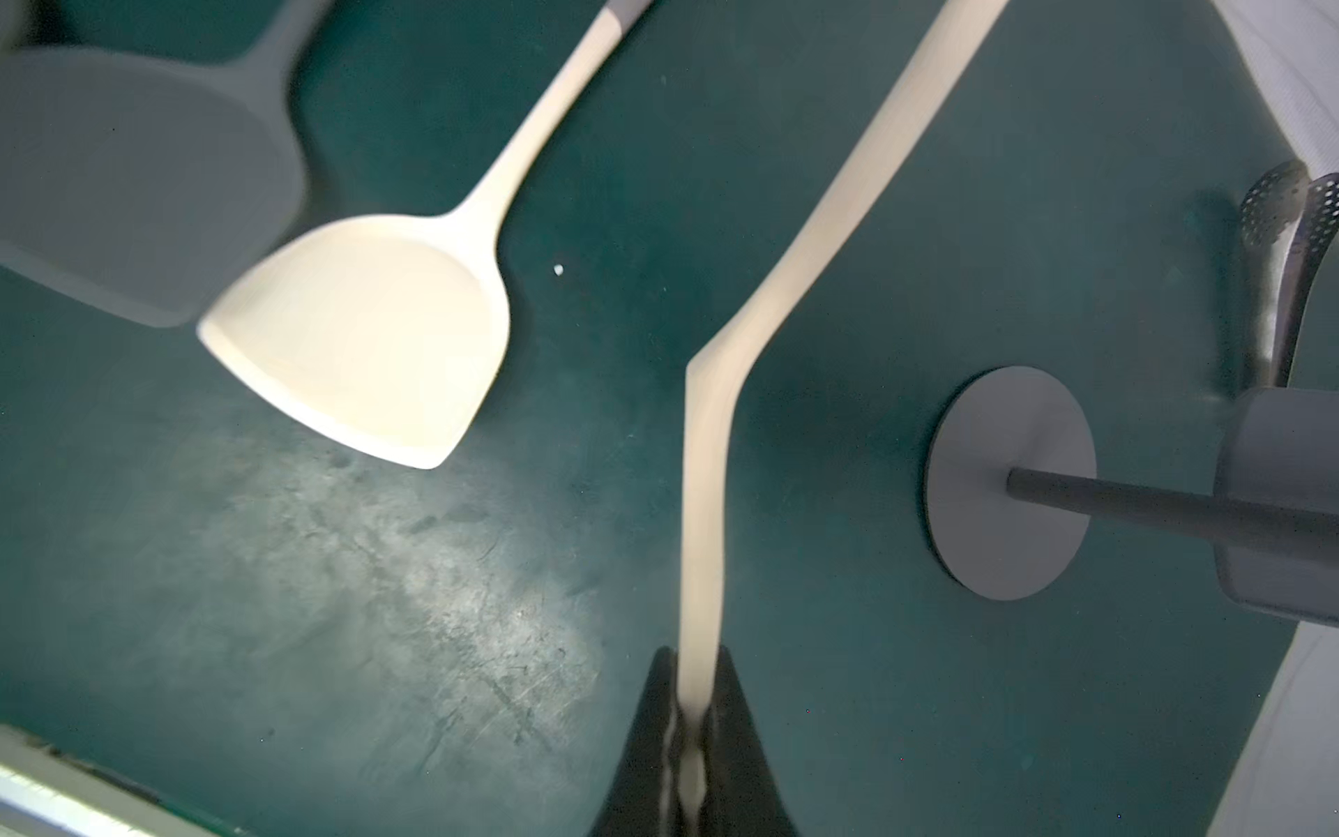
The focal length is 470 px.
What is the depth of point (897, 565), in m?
0.290
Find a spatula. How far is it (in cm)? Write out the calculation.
Location: (150, 155)
Edge pixels: (165, 61), (165, 326)
Span in the image = 326 - 61 = 265 px
True span ≈ 10.2 cm
Depth = focal length * true span / span in the image = 470 * 10.2 / 265 = 18.1 cm
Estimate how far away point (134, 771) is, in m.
0.191
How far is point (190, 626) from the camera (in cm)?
19.5
